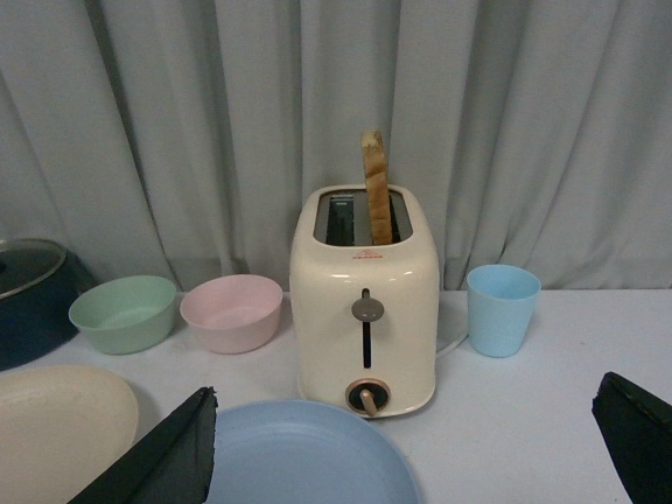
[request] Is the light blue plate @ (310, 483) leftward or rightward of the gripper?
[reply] For the light blue plate @ (310, 483), it's left.
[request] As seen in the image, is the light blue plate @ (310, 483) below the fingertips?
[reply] Yes.
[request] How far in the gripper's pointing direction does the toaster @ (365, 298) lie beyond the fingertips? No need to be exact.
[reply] I'd say 23 cm.
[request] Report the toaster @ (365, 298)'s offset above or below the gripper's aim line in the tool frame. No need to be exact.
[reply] You'd move 12 cm down.
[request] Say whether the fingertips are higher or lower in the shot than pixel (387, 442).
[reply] In the shot, the fingertips appear higher than pixel (387, 442).
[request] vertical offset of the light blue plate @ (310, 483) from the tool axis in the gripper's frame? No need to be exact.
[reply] It's 26 cm down.
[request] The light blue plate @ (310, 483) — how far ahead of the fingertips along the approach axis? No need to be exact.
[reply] 17 cm along the approach axis.
